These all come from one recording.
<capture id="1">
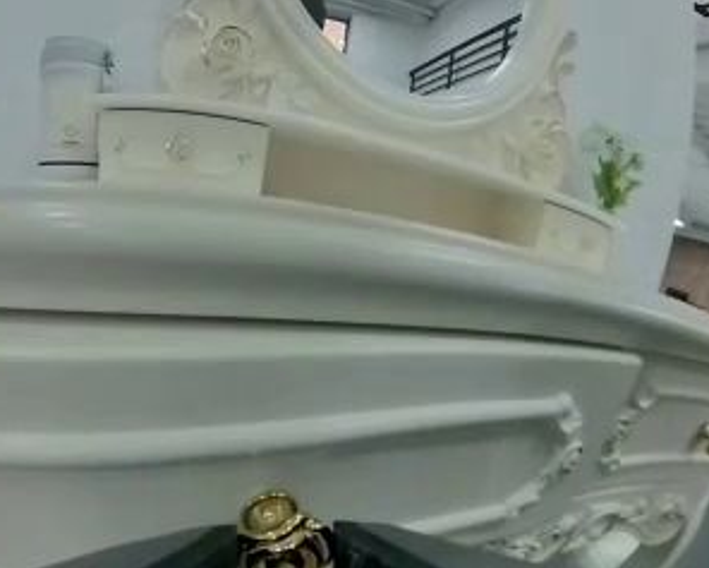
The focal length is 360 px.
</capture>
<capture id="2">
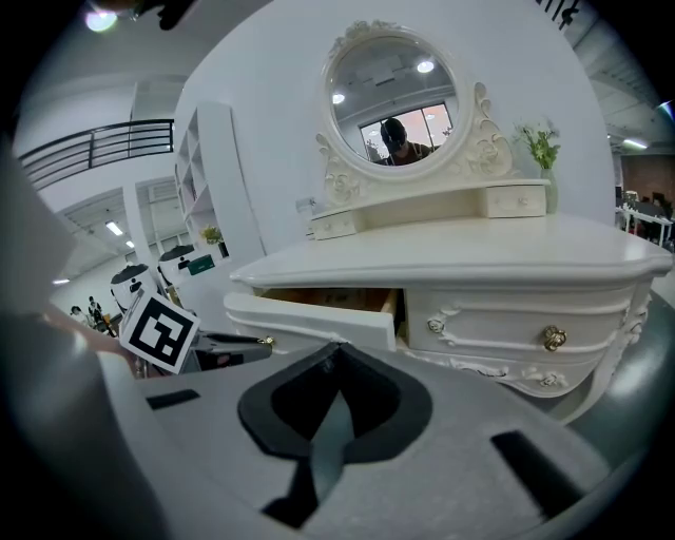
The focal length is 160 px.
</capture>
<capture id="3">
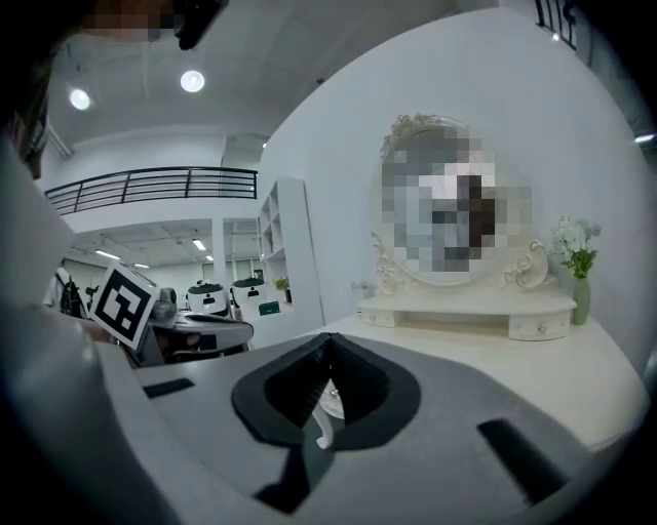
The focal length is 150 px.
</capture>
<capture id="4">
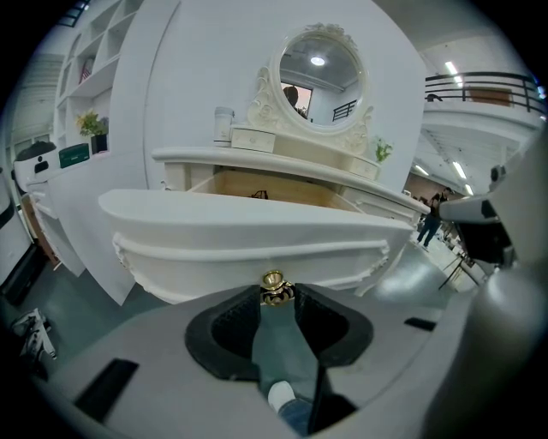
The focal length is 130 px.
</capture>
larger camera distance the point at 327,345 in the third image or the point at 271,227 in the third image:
The point at 271,227 in the third image
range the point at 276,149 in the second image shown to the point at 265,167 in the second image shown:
140 mm
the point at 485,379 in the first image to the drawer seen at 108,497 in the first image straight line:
132 mm
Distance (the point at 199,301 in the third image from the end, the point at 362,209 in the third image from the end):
967 mm
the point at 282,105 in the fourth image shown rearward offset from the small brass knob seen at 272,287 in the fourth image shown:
381 mm
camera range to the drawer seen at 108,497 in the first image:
78 mm
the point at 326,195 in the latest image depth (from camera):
364 mm
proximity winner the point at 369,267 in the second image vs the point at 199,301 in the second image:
The point at 369,267 in the second image
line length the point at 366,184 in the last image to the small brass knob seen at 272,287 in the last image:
344 mm
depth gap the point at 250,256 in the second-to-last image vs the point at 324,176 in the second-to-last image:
3706 mm
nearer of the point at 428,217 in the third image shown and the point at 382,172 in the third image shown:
The point at 428,217 in the third image shown
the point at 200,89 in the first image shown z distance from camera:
418 mm
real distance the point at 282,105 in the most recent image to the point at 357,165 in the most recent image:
464 mm
